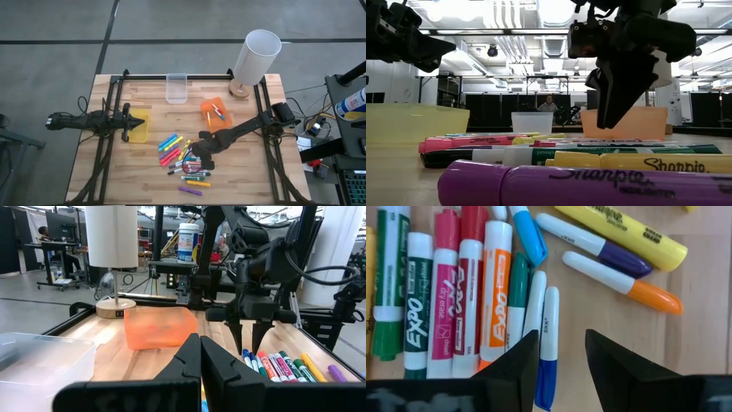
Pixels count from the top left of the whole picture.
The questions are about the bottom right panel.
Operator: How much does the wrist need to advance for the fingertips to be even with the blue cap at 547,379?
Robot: 1 cm ahead.
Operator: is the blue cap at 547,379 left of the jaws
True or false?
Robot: true
